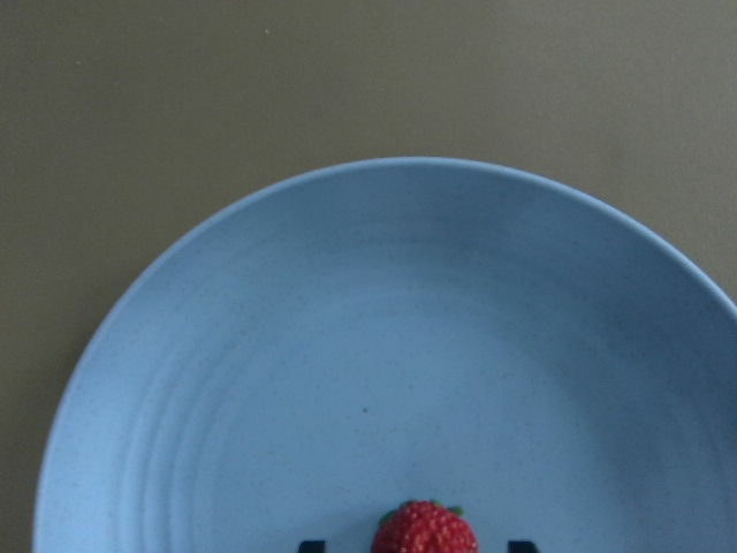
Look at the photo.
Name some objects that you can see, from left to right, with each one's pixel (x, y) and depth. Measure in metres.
1. blue plate: [331, 349]; 0.175 m
2. red strawberry: [418, 527]; 0.160 m

